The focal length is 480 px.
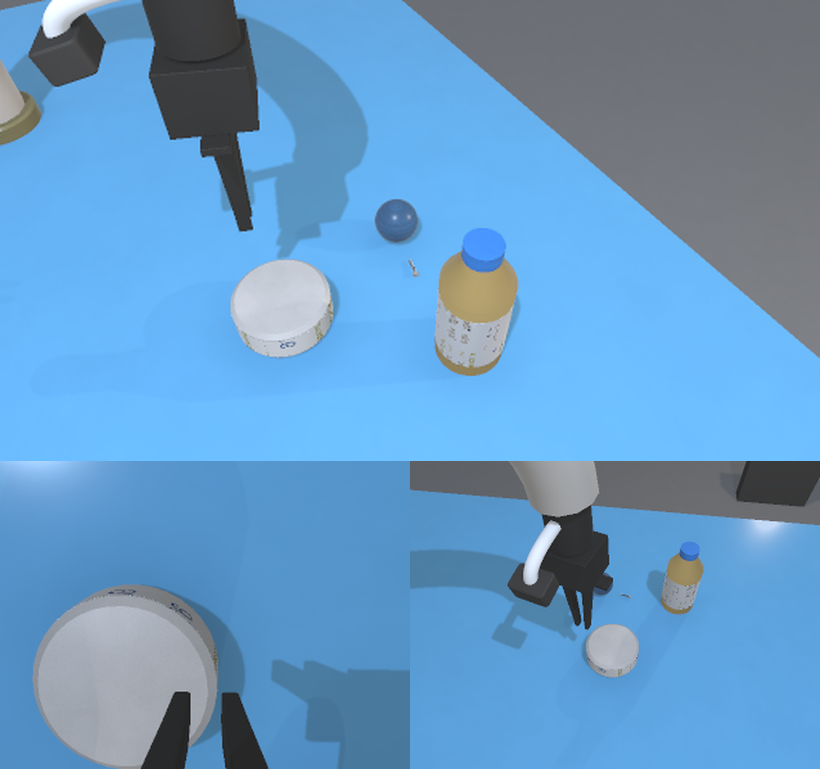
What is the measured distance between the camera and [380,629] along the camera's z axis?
9.53 inches

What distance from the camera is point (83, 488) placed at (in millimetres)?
233

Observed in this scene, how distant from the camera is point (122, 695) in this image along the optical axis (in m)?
0.220

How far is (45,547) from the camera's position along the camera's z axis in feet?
0.791

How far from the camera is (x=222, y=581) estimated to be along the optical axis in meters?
0.241

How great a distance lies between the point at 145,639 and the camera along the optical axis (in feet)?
0.699
